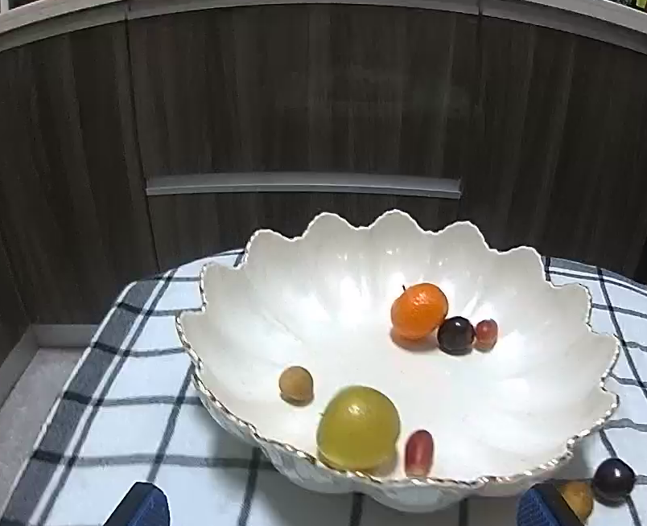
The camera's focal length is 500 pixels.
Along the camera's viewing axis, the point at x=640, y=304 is 42.9 centimeters out.
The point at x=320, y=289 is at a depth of 40.7 centimeters.
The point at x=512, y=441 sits 28.1 centimeters from the camera.
